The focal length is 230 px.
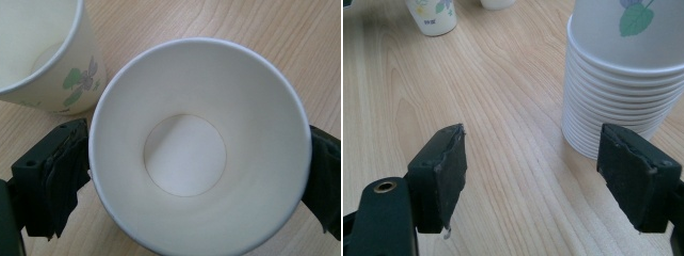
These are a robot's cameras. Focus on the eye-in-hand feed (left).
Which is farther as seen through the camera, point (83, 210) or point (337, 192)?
point (83, 210)

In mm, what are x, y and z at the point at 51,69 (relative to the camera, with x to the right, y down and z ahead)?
(-43, -21, 81)

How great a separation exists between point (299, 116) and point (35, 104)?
10.8cm

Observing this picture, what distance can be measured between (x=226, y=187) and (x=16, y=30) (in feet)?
0.488

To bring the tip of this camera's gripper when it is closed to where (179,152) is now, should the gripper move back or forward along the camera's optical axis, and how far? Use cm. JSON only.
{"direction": "forward", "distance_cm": 4.1}

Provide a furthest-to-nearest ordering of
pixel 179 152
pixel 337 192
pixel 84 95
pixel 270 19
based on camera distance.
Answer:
pixel 270 19, pixel 179 152, pixel 84 95, pixel 337 192

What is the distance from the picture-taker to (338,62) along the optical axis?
16.9 centimetres

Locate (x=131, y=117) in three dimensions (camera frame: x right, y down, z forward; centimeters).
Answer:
(-1.7, -0.4, 9.9)

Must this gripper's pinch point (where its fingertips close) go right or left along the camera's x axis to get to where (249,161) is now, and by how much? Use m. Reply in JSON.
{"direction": "right", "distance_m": 0.031}

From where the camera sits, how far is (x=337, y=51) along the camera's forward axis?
170 millimetres

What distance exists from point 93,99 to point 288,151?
4.52 inches

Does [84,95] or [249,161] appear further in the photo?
[84,95]

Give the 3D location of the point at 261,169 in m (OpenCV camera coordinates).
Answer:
(0.036, 0.017, 0.093)

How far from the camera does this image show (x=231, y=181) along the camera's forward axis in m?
0.115

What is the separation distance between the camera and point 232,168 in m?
0.126

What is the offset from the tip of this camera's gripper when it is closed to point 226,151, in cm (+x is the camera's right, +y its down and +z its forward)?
(3.1, 1.3, 3.6)

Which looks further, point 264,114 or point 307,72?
point 307,72

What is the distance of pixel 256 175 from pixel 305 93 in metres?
0.101

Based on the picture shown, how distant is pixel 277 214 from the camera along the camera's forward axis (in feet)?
0.237

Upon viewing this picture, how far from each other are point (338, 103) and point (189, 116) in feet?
0.341

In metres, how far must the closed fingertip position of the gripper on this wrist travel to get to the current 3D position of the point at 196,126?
0.045

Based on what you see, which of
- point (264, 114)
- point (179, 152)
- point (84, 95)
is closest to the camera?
point (264, 114)

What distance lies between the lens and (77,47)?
0.290 feet

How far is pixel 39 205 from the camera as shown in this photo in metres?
0.063

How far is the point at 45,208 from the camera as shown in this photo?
6.4 cm

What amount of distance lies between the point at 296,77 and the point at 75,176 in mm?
159

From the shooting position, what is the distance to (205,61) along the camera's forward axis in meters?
0.087
